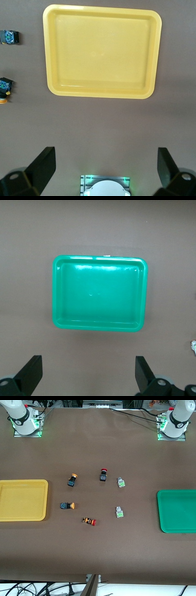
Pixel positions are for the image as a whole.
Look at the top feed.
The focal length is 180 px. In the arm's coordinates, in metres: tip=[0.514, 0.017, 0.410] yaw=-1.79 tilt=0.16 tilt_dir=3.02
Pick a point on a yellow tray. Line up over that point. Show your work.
Yellow tray: pixel (101, 9)
Going straight down, the gripper lands at: (112, 71)
Gap right in the picture ≈ -0.029 m
Gap up in the picture ≈ 0.180 m
Picture right, in the arm's axes = (cos(yaw), sin(yaw)) = (cos(-1.79), sin(-1.79)) = (-0.217, -0.976)
Picture up, in the arm's axes = (-sin(yaw), cos(yaw)) = (0.976, -0.217)
Move = gap right × picture right + gap up × picture up = -0.029 × (-0.217, -0.976) + 0.180 × (0.976, -0.217) = (0.182, -0.011) m
Target = tip + move = (0.514, 0.017) + (0.182, -0.011) = (0.696, 0.006) m
Distance to move = √(0.182² + (-0.011)²) = 0.182 m
Lined up already (within 0.02 m)? 0.182 ≥ 0.02, so no
